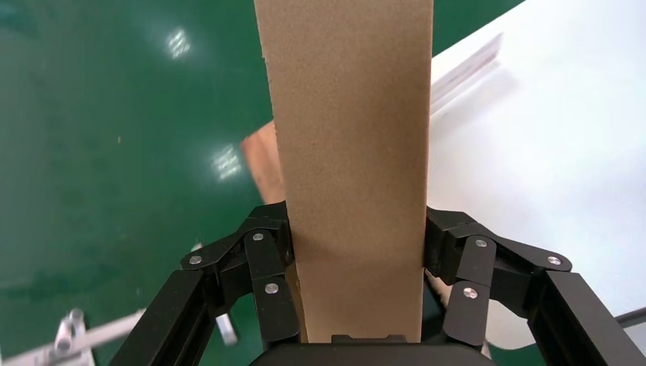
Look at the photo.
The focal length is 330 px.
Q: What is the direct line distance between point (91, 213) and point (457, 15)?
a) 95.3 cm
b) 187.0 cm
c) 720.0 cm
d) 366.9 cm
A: a
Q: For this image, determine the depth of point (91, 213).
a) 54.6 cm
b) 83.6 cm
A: b
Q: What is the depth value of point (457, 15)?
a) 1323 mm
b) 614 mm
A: b
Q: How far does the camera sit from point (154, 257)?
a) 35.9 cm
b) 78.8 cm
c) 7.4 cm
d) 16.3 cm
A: b
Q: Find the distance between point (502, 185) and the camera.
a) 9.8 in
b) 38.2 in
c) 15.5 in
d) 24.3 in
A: d
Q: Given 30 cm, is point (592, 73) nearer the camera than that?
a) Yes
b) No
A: b
